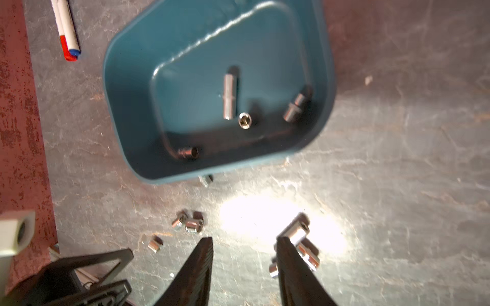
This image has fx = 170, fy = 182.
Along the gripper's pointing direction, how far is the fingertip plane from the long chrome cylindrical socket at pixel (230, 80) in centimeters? 14.9
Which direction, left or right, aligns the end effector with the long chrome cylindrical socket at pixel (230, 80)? left
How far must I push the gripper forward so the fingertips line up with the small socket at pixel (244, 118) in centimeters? 12.6
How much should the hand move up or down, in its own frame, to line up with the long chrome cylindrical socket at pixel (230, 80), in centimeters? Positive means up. 6.6
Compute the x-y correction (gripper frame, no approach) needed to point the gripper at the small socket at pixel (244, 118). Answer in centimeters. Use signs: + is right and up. 0.1, 3.1
